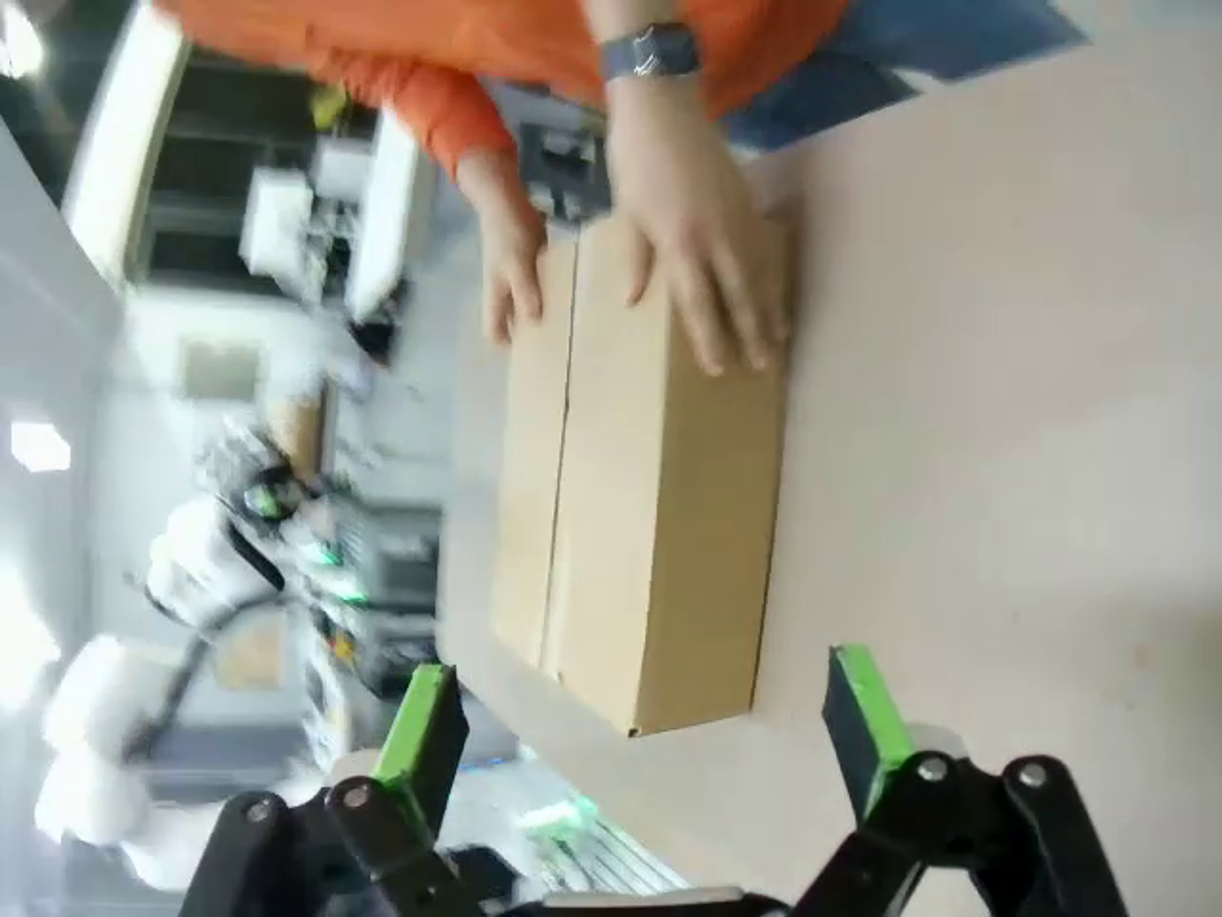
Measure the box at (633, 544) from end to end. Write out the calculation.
Real size: about 28.9 cm
Endpoints: (620, 728), (654, 282)
Apparent size = sqrt((654 - 620)^2 + (728 - 282)^2) = 447 px
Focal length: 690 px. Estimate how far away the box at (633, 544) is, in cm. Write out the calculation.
Distance from the camera = focal length * real size / apparent size = 690 * 28.9 / 447 = 44.6 cm
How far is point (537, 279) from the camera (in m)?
0.570
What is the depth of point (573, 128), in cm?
225.3
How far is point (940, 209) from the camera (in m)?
0.355
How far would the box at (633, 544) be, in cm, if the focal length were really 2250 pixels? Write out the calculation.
Distance from the camera = focal length * real size / apparent size = 2250 * 28.9 / 447 = 145.5 cm
